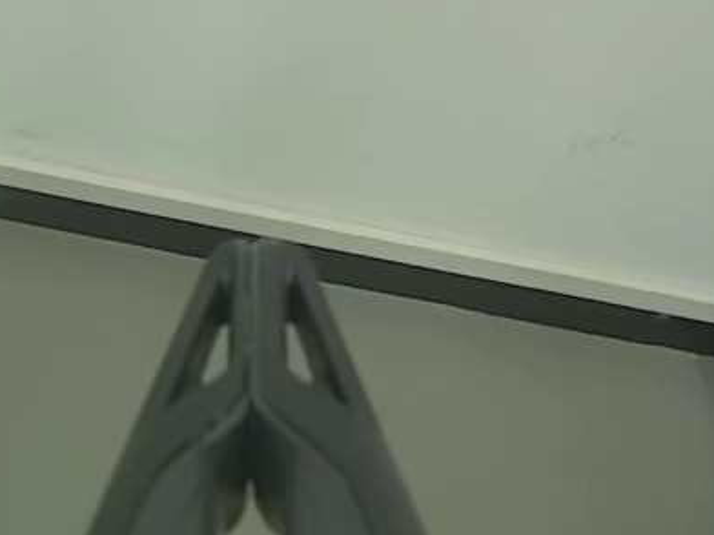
range to the point at (350,292) (centimeters):
84.1
nearer to lens (the point at (22,521) / the point at (494,379)):
point at (22,521)
the point at (265,17)-to-point at (489,244) depth gap (centimeters):
14.8
sensor-to-point at (536,530) distance (centimeters):
70.8
estimated depth of the point at (248,151) (centimeters):
76.0
the point at (489,244) to the point at (350,292) dist (centimeters):
13.5
the point at (536,530) → the point at (22,521) length (centimeters):
38.8
